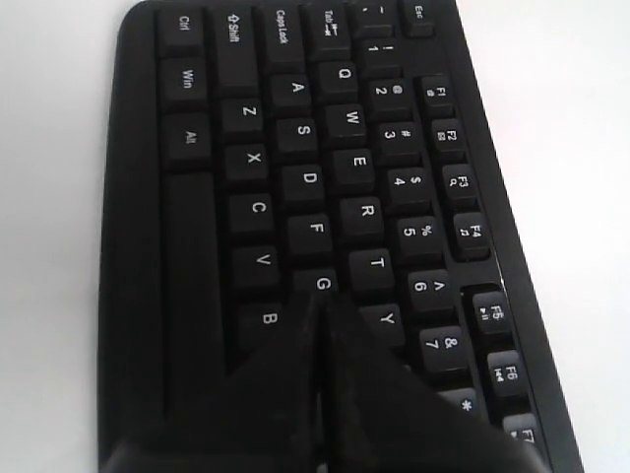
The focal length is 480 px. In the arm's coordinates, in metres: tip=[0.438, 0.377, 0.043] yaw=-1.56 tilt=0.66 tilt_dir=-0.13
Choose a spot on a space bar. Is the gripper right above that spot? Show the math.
Space bar: pixel (195, 355)
Spot straight below the gripper: (305, 355)
Gap right in the picture ≈ -0.033 m
Gap up in the picture ≈ -0.001 m
Picture right, in the arm's axes = (cos(yaw), sin(yaw)) = (cos(-1.56), sin(-1.56)) = (0.011, -1.000)
Picture up, in the arm's axes = (-sin(yaw), cos(yaw)) = (1.000, 0.011)
Move = gap right × picture right + gap up × picture up = -0.033 × (0.011, -1.000) + (-0.001) × (1.000, 0.011) = (-0.001, 0.033) m
New position = tip + move = (0.438, 0.377) + (-0.001, 0.033) = (0.437, 0.410) m
Length of the move = √((-0.001)² + 0.033²) = 0.033 m
Lined up (within 0.02 m)? 0.033 ≥ 0.02, so no
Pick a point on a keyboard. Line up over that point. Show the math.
Keyboard: pixel (300, 147)
Spot straight below the gripper: (305, 355)
Gap right in the picture ≈ -0.002 m
Gap up in the picture ≈ 0.072 m
Picture right, in the arm's axes = (cos(yaw), sin(yaw)) = (cos(-1.56), sin(-1.56)) = (0.011, -1.000)
Picture up, in the arm's axes = (-sin(yaw), cos(yaw)) = (1.000, 0.011)
Move = gap right × picture right + gap up × picture up = -0.002 × (0.011, -1.000) + 0.072 × (1.000, 0.011) = (0.072, 0.003) m
New position = tip + move = (0.438, 0.377) + (0.072, 0.003) = (0.510, 0.380) m
Length of the move = √(0.072² + 0.003²) = 0.072 m
Lined up before the move (within 0.02 m)? 0.072 ≥ 0.02, so no
